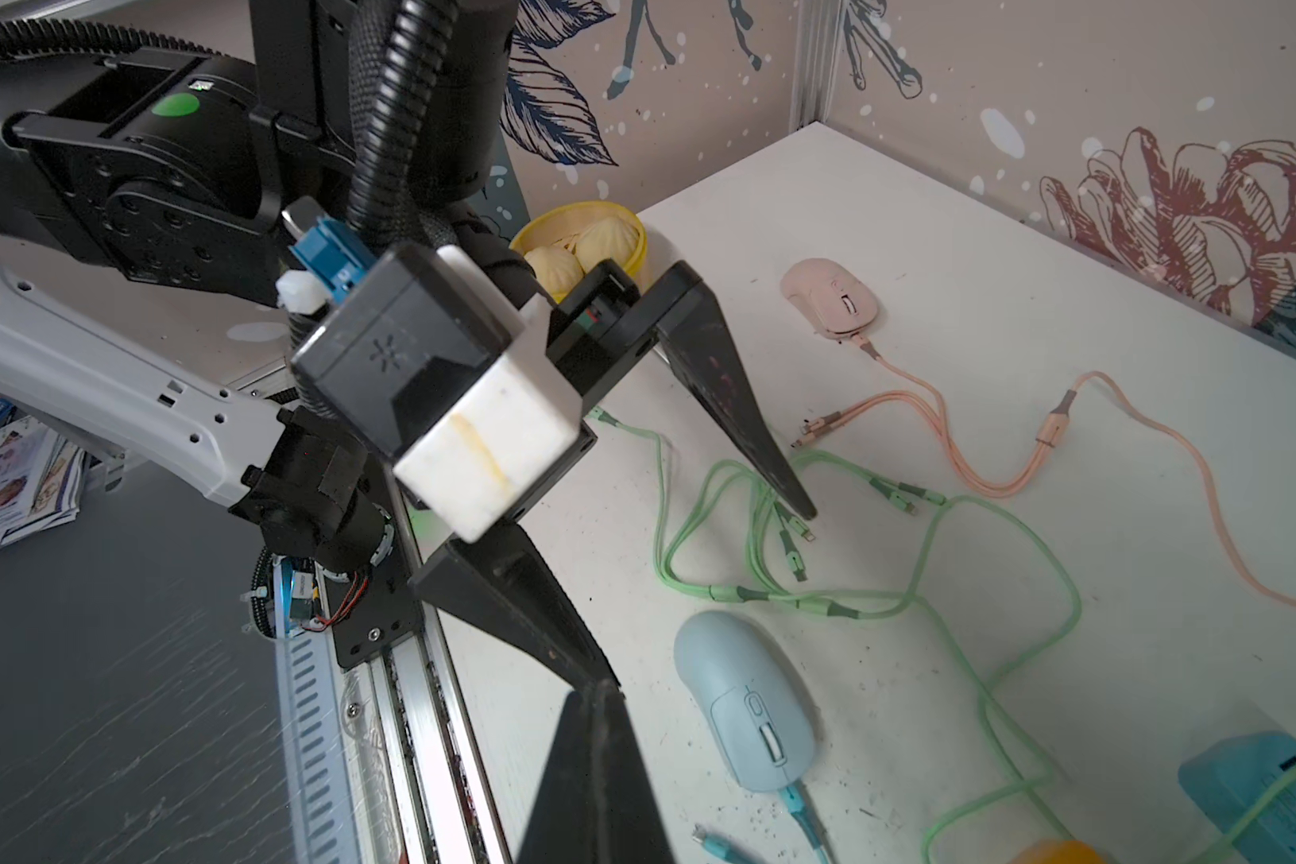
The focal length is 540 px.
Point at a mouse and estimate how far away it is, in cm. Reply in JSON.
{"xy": [733, 674], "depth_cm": 36.2}
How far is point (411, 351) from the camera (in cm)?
9.3
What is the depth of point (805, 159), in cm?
72.2
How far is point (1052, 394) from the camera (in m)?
0.458
